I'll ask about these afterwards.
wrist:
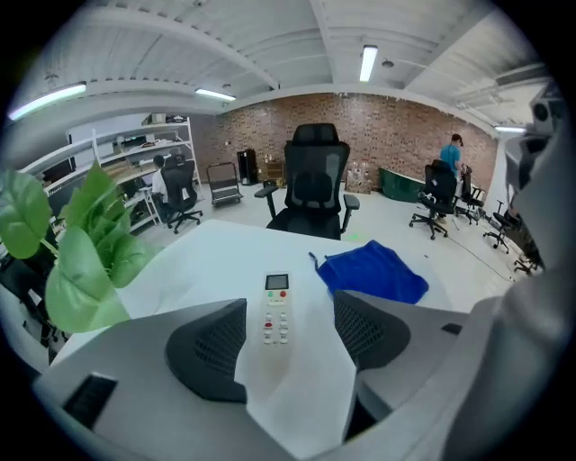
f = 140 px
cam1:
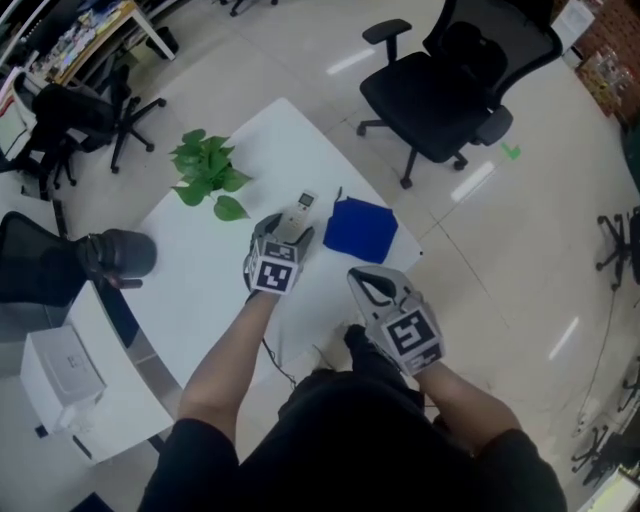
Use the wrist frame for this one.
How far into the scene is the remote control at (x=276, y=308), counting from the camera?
16.4 centimeters
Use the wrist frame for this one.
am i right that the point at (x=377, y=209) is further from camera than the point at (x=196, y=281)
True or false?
true
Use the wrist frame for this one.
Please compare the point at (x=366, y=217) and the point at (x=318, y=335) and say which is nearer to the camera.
the point at (x=318, y=335)
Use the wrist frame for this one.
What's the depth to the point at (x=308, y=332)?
13.5 centimeters
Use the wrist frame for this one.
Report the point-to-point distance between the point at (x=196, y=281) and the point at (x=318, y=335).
20.3 centimeters
